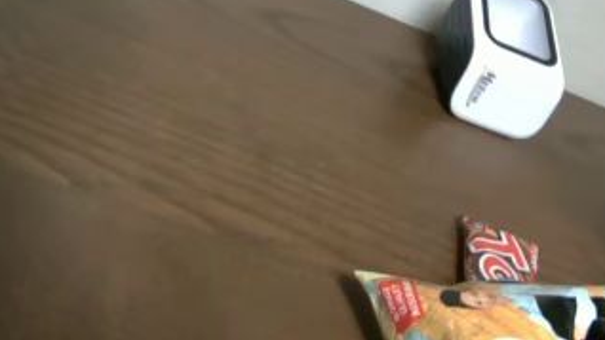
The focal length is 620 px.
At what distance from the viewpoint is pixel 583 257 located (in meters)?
0.441

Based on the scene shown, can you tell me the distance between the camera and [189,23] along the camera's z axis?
435mm

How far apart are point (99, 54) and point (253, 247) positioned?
0.156 meters

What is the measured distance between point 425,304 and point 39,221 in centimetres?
17.1

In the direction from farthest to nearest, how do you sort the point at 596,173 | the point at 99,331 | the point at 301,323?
the point at 596,173 > the point at 301,323 > the point at 99,331

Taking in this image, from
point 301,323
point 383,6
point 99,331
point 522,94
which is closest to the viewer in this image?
point 99,331

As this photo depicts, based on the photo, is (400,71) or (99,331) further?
(400,71)

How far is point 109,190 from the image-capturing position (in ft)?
0.976

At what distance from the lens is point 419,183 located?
1.372 ft

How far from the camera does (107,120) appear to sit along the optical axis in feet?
1.084

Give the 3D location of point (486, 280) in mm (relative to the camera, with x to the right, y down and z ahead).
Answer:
(105, 63, 363)

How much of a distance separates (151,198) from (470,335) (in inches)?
6.34

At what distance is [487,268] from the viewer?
37.1 cm

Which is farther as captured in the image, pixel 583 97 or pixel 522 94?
pixel 583 97

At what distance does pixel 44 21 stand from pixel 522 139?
387 mm

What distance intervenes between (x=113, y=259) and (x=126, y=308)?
2.5cm

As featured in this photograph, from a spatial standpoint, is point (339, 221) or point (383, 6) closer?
point (339, 221)

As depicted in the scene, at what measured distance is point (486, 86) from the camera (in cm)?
48.4

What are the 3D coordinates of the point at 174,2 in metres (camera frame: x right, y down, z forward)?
(-0.095, -0.124, 0.447)

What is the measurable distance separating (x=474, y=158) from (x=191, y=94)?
22.3cm

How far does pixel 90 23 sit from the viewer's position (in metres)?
0.384

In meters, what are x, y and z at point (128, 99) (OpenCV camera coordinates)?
(-0.100, -0.041, 0.350)

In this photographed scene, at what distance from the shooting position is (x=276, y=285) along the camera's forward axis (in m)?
0.303
